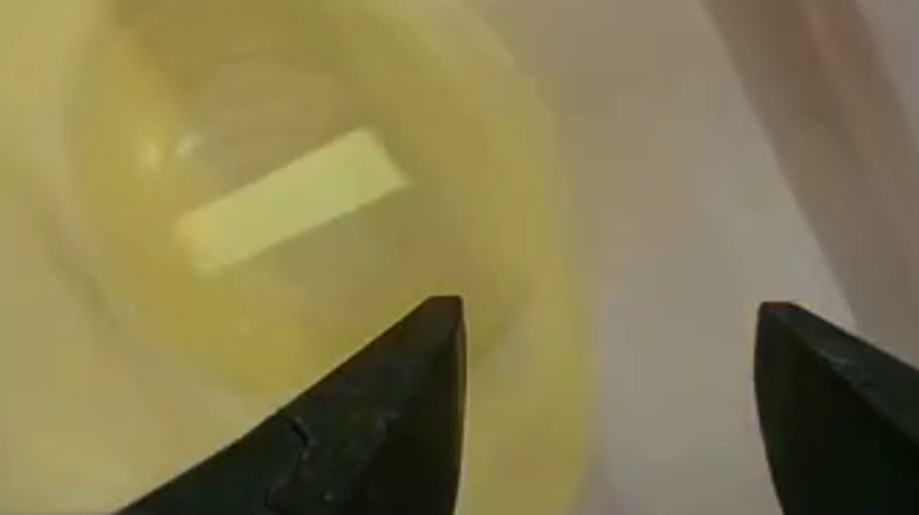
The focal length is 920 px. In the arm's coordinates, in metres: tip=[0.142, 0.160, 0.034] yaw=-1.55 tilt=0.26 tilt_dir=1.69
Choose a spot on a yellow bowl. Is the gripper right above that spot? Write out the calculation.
Yellow bowl: at (163, 137)
Where the gripper would land: (667, 189)
Offset right in the image ≈ -0.094 m
Offset up in the image ≈ 0.002 m
Image right, in the arm's axes = (cos(yaw), sin(yaw)) = (cos(-1.55), sin(-1.55)) = (0.021, -1.000)
Image up, in the arm's axes = (-sin(yaw), cos(yaw)) = (1.000, 0.021)
Move = offset right × image right + offset up × image up = -0.094 × (0.021, -1.000) + 0.002 × (1.000, 0.021) = (0.000, 0.094) m
Goal = tip + move = (0.142, 0.160) + (0.000, 0.094) = (0.142, 0.254) m
Distance to move = √(0.000² + 0.094²) = 0.094 m
Lined up (within 0.02 m)? 0.094 ≥ 0.02, so no
